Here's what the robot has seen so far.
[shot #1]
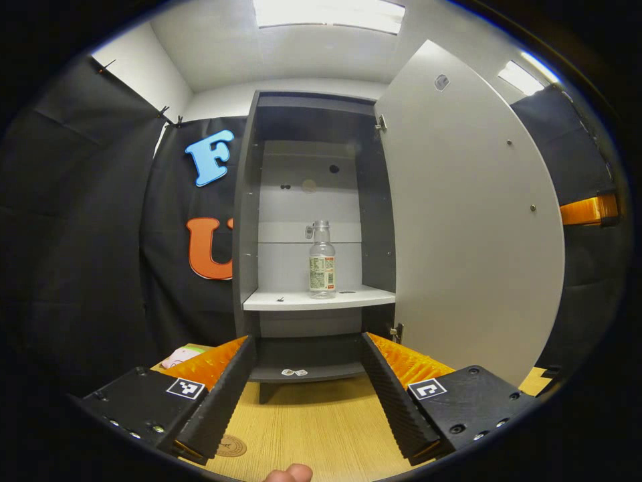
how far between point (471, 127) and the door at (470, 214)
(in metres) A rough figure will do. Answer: Estimated: 0.16 metres.
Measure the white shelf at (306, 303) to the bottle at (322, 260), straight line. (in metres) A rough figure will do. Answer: The distance is about 0.12 metres.
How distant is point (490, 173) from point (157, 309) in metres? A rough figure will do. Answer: Roughly 1.23 metres.
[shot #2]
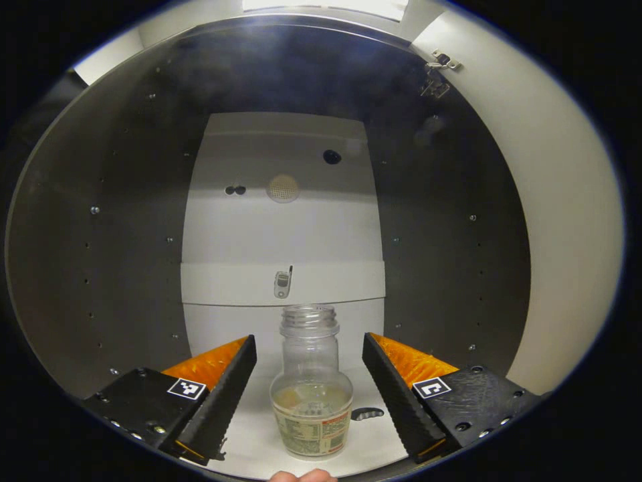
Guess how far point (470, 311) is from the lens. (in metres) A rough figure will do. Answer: It's roughly 0.17 metres from the lens.
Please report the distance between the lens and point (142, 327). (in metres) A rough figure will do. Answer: Around 0.16 metres.
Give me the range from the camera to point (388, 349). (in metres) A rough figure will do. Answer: Depth: 0.12 metres.
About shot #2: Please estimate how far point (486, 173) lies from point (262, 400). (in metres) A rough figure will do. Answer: Around 0.46 metres, point to point.
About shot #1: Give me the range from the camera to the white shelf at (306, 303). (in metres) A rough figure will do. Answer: I'd say 0.43 metres.
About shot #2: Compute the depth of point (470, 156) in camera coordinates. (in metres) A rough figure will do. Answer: Somewhere near 0.17 metres.
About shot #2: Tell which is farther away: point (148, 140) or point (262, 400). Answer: point (262, 400)
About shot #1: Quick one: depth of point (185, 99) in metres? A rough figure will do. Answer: About 1.13 metres from the camera.
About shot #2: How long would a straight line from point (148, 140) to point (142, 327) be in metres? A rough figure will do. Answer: Roughly 0.24 metres in a straight line.
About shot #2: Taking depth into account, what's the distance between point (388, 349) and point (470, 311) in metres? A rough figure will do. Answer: They're about 0.13 metres apart.
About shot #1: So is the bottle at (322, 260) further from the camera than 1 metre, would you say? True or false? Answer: False.
